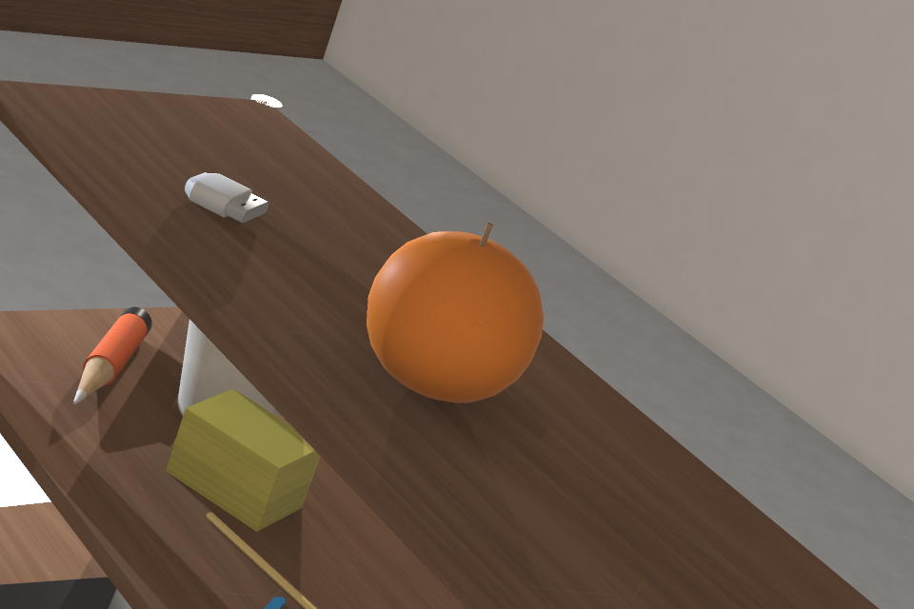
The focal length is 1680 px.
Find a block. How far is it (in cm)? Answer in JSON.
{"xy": [243, 459], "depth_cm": 83.9}
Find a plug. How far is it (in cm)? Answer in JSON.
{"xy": [225, 197], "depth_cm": 81.2}
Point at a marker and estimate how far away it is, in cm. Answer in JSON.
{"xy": [113, 351], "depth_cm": 92.1}
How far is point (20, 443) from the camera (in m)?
0.847
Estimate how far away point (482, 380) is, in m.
0.692
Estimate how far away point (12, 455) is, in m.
1.107
